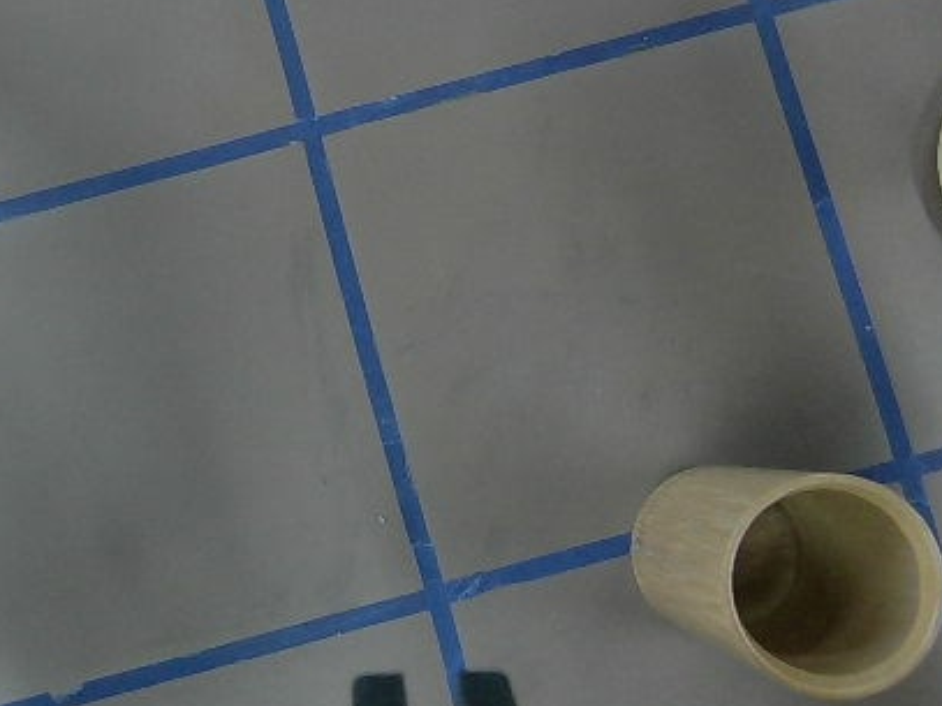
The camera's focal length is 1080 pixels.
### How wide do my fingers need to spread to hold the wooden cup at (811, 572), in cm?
7.8 centimeters.

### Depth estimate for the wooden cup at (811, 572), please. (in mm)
492 millimeters.

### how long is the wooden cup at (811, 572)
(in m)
0.137 meters.

